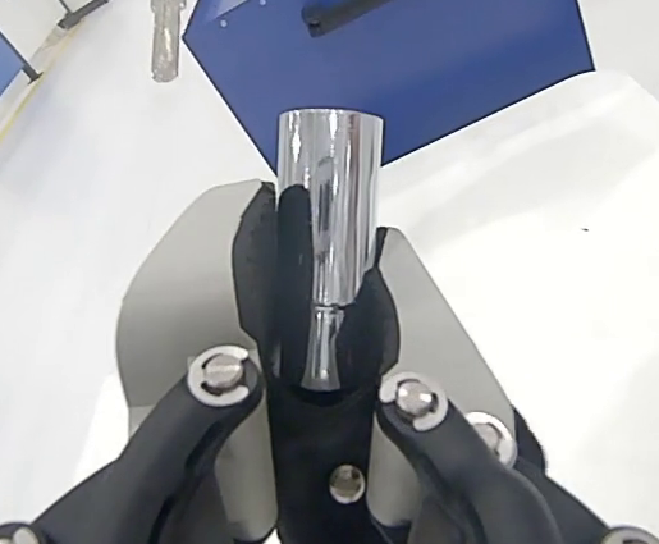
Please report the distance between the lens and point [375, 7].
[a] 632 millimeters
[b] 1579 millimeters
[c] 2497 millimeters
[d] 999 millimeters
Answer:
a
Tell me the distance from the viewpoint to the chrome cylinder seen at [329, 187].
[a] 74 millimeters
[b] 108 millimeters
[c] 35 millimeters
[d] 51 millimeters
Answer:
b
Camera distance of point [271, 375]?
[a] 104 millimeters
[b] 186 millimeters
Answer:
a
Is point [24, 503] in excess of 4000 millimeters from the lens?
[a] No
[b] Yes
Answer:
a
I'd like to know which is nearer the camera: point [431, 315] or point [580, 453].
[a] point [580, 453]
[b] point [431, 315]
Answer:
b
